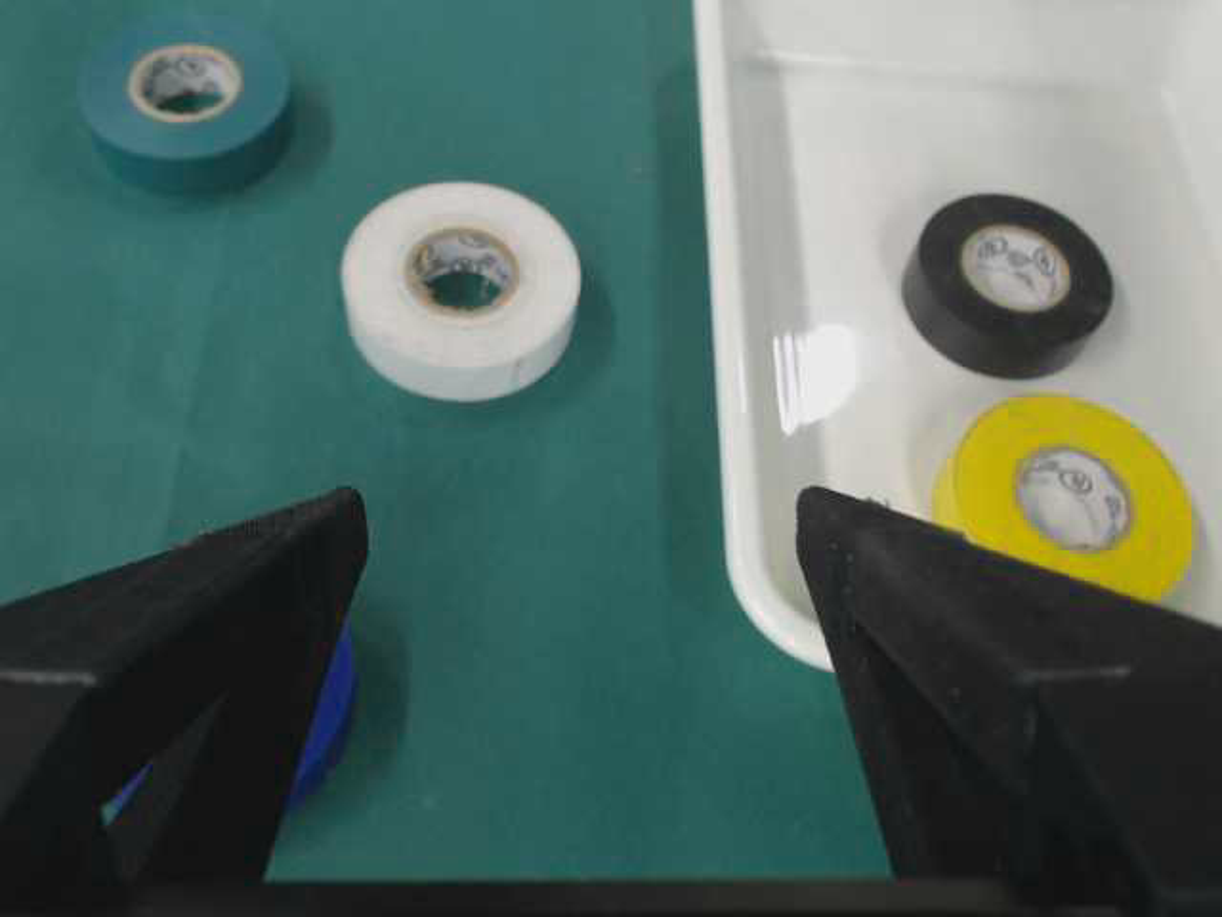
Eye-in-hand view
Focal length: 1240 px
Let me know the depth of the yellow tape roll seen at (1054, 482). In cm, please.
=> 38.2
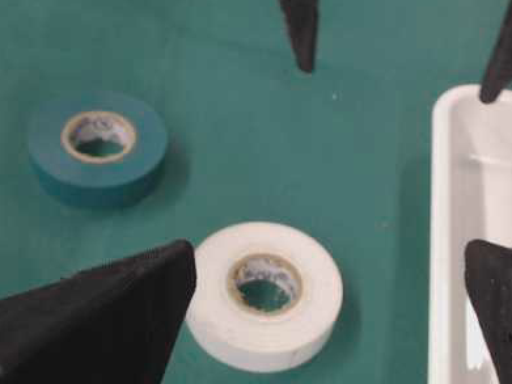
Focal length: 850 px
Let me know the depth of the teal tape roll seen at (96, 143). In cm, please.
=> 45.8
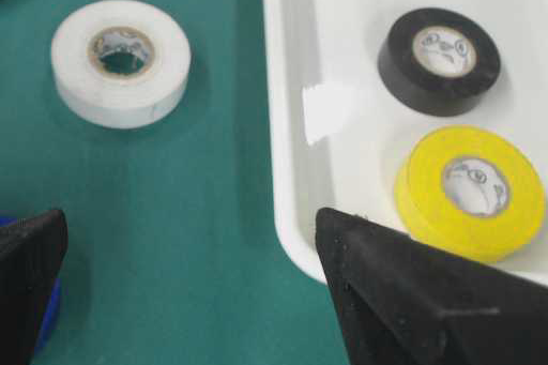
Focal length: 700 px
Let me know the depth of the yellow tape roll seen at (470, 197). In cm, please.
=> 36.6
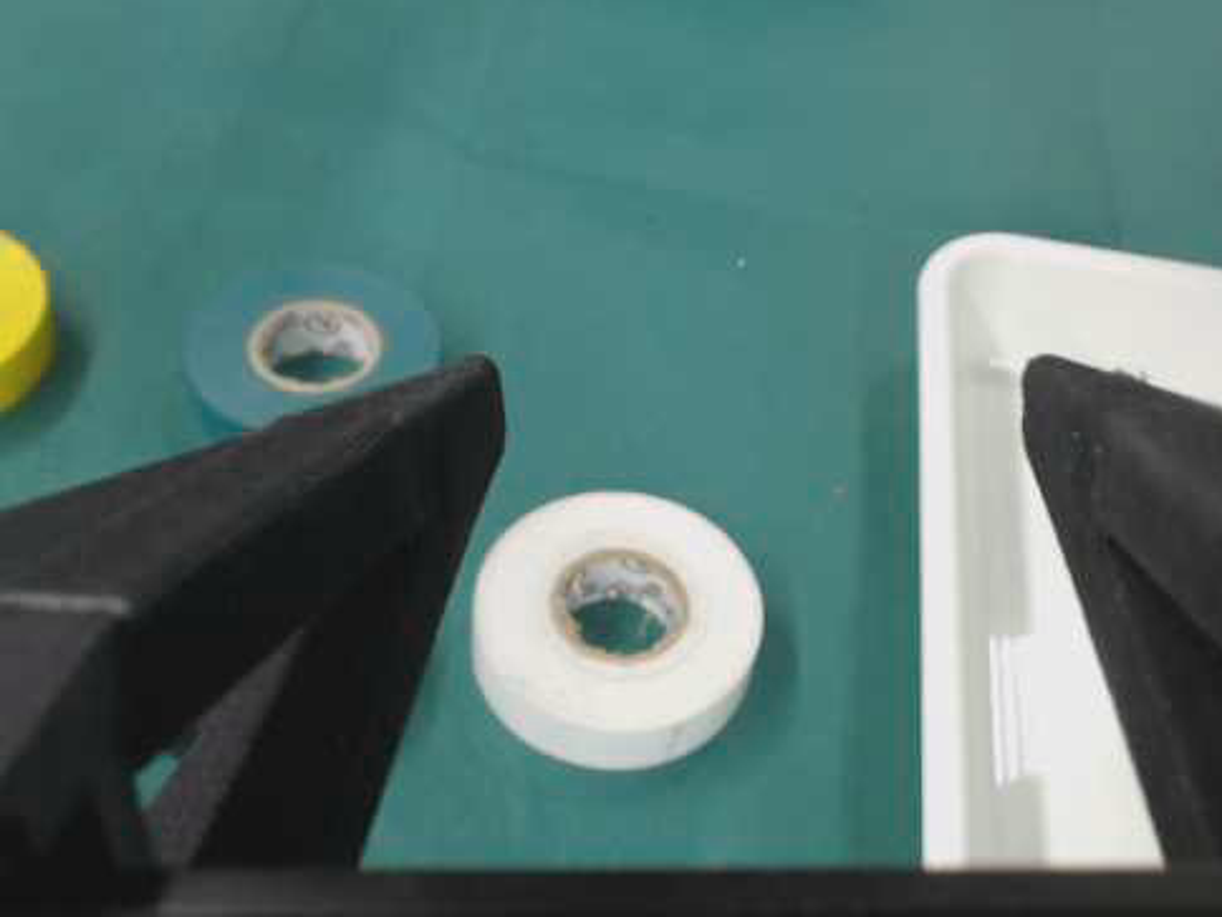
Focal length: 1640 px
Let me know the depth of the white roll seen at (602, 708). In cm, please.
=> 40.1
